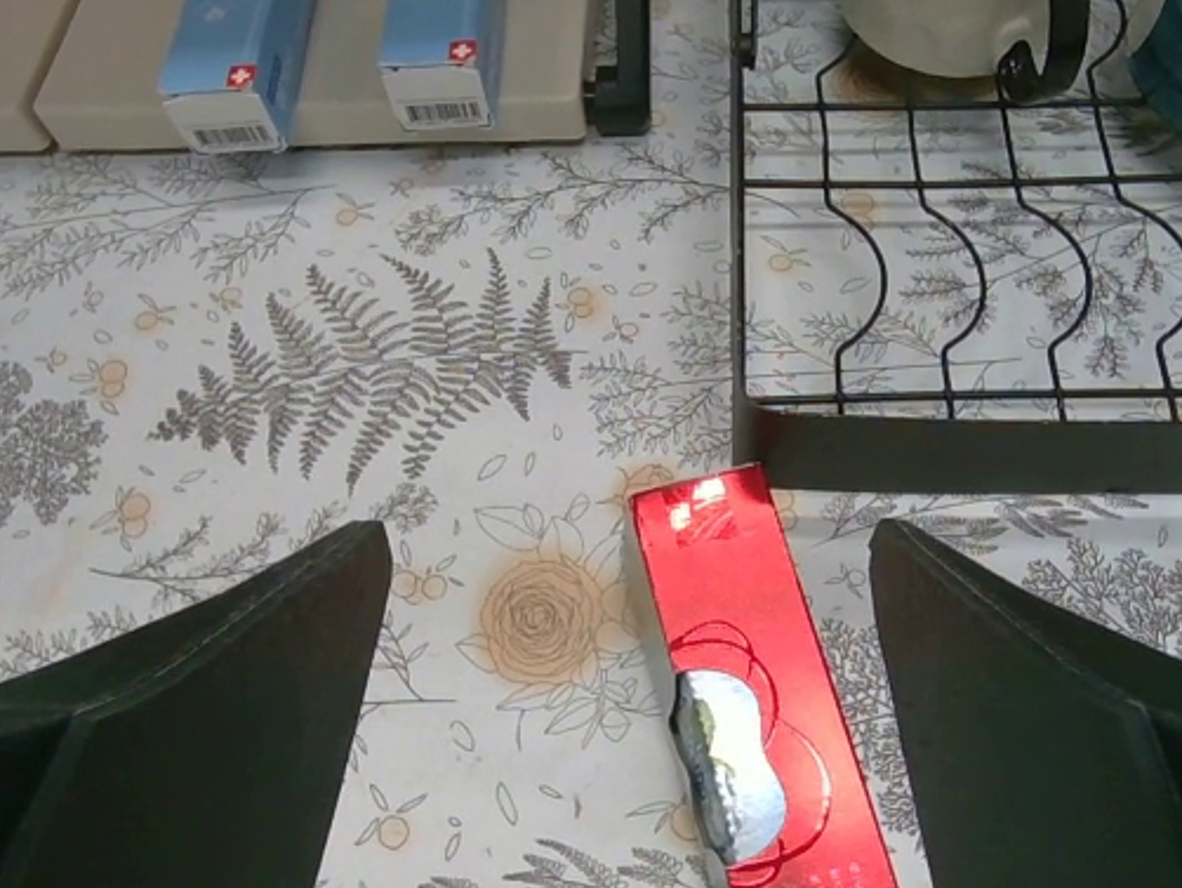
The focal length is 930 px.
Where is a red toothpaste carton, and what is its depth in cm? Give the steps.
Position in the image: (782, 804)
Edges: (685, 766), (842, 717)
Apparent size = √((842 − 685)² + (766 − 717)²) = 164 px
Real size ≈ 4.4 cm
Depth = focal length × real size ÷ apparent size = 930 × 4.4 ÷ 164 = 25.0 cm
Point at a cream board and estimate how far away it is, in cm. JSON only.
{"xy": [97, 102], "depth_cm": 37.7}
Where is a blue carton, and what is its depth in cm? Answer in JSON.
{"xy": [234, 71], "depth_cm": 33.1}
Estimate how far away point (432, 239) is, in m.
0.371
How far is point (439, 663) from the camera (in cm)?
29.8
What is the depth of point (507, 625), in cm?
30.2
